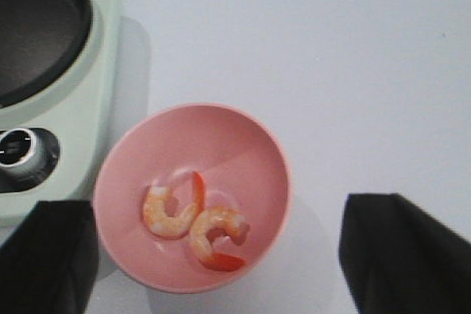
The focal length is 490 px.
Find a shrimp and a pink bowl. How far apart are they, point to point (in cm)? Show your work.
Shrimp: at (166, 225), depth ~ 36.2 cm
Pink bowl: at (213, 140), depth ~ 37.4 cm
Gap in the image plane ~ 7.1 cm
Depth gap = 37.4 - 36.2 = 1.2 cm
Total distance = sqrt(gap in the image plane**2 + depth gap**2) = sqrt(7.1**2 + 1.2**2) = 7.2 cm
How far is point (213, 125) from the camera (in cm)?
36.8
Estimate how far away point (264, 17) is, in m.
0.48
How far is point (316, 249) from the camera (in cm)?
35.5
